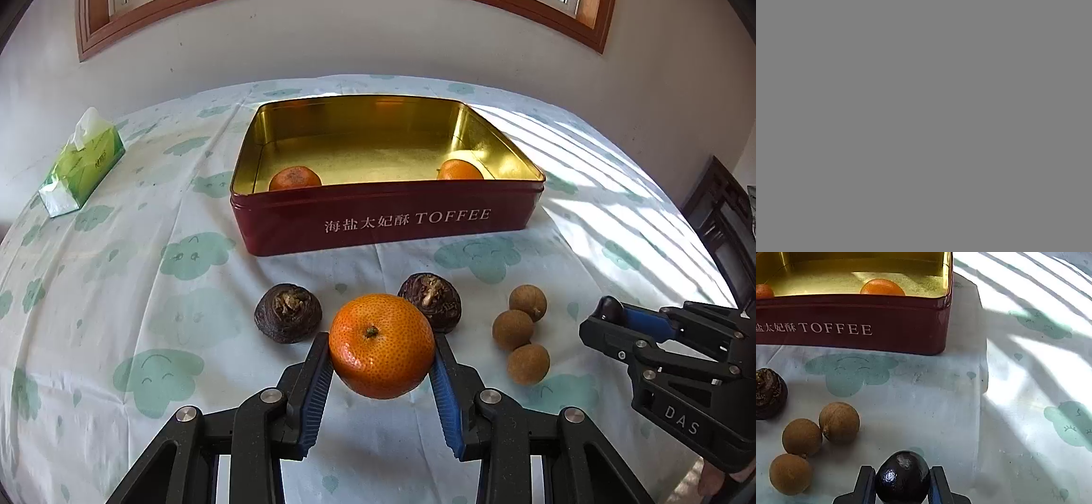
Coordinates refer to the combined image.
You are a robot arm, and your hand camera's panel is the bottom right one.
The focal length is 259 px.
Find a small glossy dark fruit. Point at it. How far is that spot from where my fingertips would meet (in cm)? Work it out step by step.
Where the fingertips would meet: pixel (903, 479), depth ≈ 12.9 cm
Small glossy dark fruit: pixel (903, 480), depth ≈ 10.6 cm
Forward = object depth - fingertip depth = 10.6 - 12.9 = -2.3 cm
Right of the fingertips ≈ 0.0 cm
Down from the fingertips ≈ -0.6 cm
Total distance = sqrt(forward^2 + right^2 + down^2) = sqrt((-2.3)^2 + 0.0^2 + (-0.6)^2) = 2.4 cm
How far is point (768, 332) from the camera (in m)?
0.198
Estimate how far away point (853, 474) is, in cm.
14.5
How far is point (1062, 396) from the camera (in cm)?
17.4
